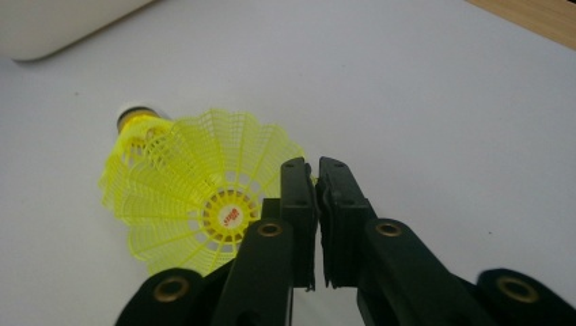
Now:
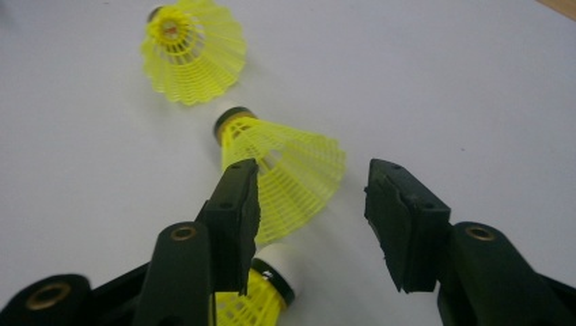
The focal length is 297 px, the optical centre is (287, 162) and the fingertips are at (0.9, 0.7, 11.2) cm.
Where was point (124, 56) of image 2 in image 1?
[93, 161]
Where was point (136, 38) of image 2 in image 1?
[106, 137]
